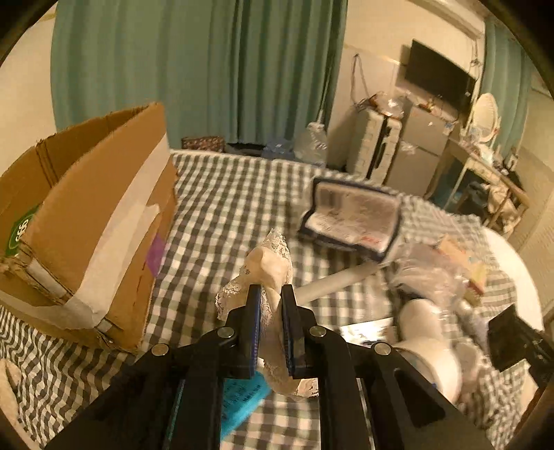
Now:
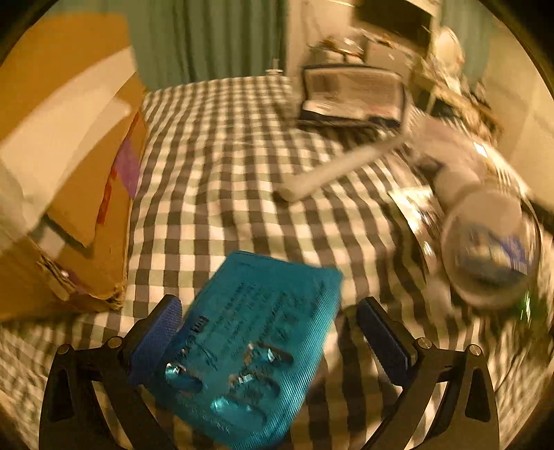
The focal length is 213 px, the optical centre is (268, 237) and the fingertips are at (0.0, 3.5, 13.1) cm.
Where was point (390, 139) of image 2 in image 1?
[374, 264]
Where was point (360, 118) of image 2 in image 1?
[350, 244]
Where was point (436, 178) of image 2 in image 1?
[402, 309]
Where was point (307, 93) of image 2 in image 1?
[314, 204]
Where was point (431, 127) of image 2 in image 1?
[418, 251]
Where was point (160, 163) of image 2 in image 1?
[181, 249]
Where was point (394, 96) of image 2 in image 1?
[389, 224]
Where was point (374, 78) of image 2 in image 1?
[375, 204]
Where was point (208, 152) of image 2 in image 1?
[218, 251]
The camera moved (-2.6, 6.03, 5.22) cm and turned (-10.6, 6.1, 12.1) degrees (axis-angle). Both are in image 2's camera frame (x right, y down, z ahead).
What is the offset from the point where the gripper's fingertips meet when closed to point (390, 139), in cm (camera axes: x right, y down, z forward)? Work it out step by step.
Match in image 1: (374, 264)
Lens distortion: too large to triangulate
Estimated depth ≈ 16.7 cm
Right of the camera ≈ 11.9 cm
Down from the camera ≈ -9.5 cm
From the fingertips = (right, down, depth) - fingertips = (11.9, -9.5, 16.7) - (0.0, 3.5, 13.1) = (11.9, -13.0, 3.6) cm
Between the fingers? no
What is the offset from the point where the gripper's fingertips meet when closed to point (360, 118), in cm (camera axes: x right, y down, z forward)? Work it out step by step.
Match in image 1: (350, 244)
Lens distortion: too large to triangulate
Estimated depth ≈ 15.3 cm
Right of the camera ≈ 8.0 cm
Down from the camera ≈ -10.4 cm
From the fingertips = (right, down, depth) - fingertips = (8.0, -10.4, 15.3) - (0.0, 3.5, 13.1) = (8.0, -13.9, 2.2) cm
Between the fingers? no
